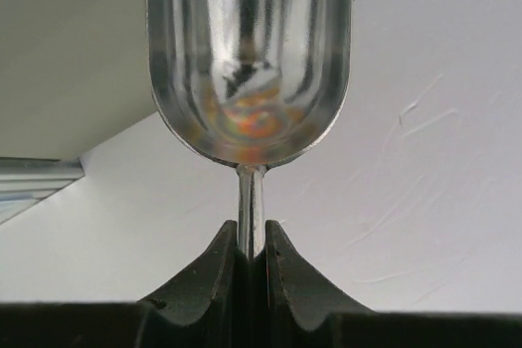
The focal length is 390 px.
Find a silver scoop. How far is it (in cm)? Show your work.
Location: (249, 7)
Endpoints: (154, 95), (344, 95)
Size in pixels = 344 - 154 = 190 px
Actual size ≈ 5.8 cm
Depth = focal length * actual size / size in pixels = 390 * 5.8 / 190 = 11.9 cm
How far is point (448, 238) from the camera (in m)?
0.402
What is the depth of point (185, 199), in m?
0.475
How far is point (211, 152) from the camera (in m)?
0.119
